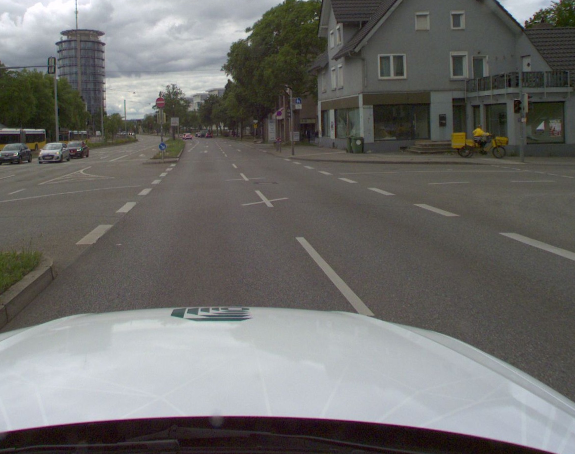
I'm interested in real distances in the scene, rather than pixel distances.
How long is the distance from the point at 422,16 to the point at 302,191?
68.8 ft

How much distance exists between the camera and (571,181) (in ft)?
53.4

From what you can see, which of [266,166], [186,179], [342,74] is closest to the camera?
[186,179]

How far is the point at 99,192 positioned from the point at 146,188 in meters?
1.39

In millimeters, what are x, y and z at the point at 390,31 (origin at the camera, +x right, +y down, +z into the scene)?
(6080, -11488, 28443)

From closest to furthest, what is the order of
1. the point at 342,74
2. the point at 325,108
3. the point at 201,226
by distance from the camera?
the point at 201,226
the point at 342,74
the point at 325,108

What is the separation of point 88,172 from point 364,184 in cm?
1345

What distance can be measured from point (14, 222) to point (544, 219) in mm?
9278

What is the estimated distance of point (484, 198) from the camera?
11841 mm

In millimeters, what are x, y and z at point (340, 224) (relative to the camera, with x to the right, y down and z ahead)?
(811, -86, 8431)

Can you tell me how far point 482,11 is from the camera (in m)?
29.1

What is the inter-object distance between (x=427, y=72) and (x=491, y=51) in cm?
405

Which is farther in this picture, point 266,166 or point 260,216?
point 266,166

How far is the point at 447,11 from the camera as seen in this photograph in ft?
94.4

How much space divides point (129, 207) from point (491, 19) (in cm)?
2742

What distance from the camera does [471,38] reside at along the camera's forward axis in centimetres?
2932

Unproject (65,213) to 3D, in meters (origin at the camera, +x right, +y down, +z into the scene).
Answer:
(-4.55, -0.22, 9.32)

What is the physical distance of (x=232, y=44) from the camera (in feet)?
145

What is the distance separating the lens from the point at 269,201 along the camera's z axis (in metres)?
11.0

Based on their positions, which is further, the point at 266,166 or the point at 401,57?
the point at 401,57

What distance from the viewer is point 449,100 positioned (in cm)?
2982

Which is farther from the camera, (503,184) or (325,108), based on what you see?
(325,108)

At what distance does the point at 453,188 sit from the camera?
13699 mm
